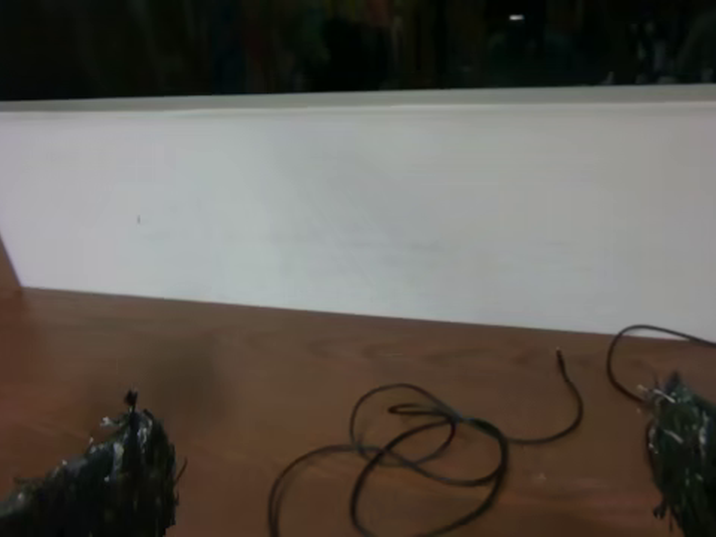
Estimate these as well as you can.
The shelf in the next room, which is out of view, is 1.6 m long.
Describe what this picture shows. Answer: A dark cord lies in loose loops on a brown surface in front of a white panel, with two dark, ragged-looking gripper fingers at the lower corners.
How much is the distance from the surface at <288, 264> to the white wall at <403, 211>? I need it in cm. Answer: 23.9 cm.
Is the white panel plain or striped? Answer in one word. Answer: Plain
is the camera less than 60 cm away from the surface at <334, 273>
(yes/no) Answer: No.
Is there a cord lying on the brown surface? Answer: Yes, there is.
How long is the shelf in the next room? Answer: The shelf in the next room is 1.6 m long.
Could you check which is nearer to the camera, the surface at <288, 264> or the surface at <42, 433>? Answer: The surface at <42, 433>.
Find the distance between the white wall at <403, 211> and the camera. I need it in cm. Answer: 77.1 cm.
